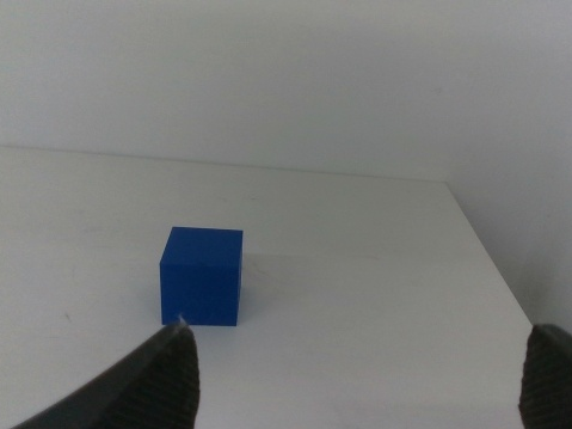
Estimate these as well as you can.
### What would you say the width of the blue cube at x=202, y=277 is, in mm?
53

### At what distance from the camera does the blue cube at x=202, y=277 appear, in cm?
36.5

